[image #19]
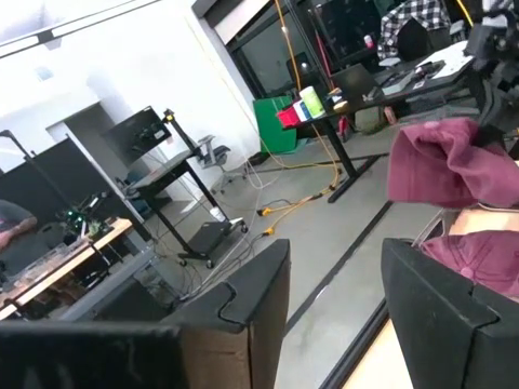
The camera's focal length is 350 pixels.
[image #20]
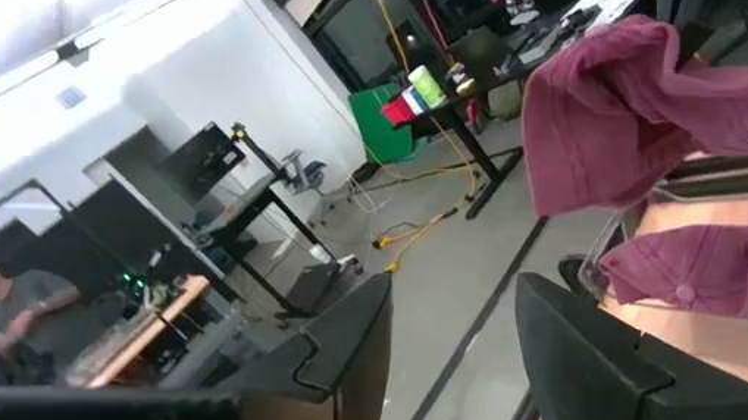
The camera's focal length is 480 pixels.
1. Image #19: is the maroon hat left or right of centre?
right
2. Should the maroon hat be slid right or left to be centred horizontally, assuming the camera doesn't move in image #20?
left
